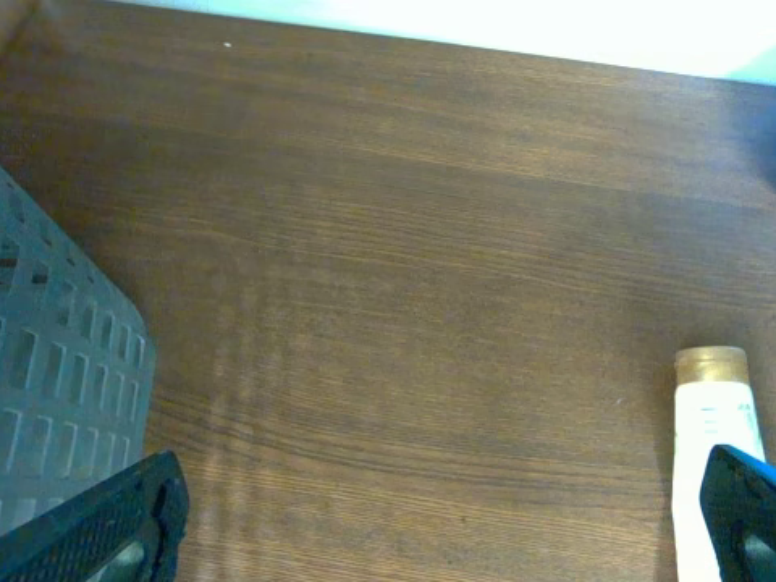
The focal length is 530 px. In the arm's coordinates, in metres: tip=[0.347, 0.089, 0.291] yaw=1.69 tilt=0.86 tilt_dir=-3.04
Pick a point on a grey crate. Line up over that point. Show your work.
Grey crate: at (42, 354)
Spot straight below the gripper: (438, 505)
Error right in the image ≈ -0.203 m
Error up in the image ≈ 0.067 m
Image right, in the arm's axes = (cos(yaw), sin(yaw)) = (cos(1.69), sin(1.69)) = (-0.119, 0.993)
Image up, in the arm's axes = (-sin(yaw), cos(yaw)) = (-0.993, -0.119)
Move = error right × image right + error up × image up = -0.203 × (-0.119, 0.993) + 0.067 × (-0.993, -0.119) = (-0.042, -0.210) m
Target = tip + move = (0.347, 0.089) + (-0.042, -0.210) = (0.305, -0.121) m
Length of the move = √((-0.042)² + (-0.210)²) = 0.214 m
Lined up before moving (within 0.02 m)? 0.214 ≥ 0.02, so no
